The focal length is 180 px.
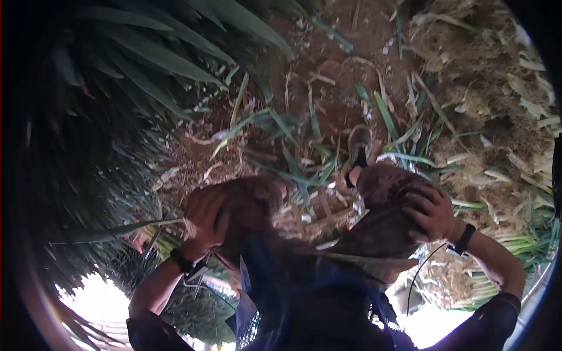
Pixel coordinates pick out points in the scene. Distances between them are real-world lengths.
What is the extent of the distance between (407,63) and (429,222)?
2.039ft

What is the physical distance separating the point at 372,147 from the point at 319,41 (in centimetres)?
49.8

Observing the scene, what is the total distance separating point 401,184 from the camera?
14.20 inches

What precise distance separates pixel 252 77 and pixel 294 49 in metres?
0.191

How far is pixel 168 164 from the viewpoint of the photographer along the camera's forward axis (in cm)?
84.6

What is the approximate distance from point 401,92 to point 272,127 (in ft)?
1.834

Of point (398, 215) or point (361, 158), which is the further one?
point (361, 158)

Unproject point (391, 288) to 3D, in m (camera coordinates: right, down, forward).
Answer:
(1.324, 1.495, 1.833)

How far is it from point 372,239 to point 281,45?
2.252 ft

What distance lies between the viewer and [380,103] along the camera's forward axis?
2.020 feet

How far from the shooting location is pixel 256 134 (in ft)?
2.366

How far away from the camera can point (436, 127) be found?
2.028 ft

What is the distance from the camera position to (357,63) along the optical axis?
0.547 metres

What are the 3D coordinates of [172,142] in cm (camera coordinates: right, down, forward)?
(-64.0, -19.1, 78.4)

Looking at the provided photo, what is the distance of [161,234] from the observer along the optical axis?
0.891 metres

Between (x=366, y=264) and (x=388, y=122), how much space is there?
0.579 m

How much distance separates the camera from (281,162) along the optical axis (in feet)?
2.560

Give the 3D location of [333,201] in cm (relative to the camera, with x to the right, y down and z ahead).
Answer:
(20.8, 11.7, 90.8)

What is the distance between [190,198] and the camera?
0.352m
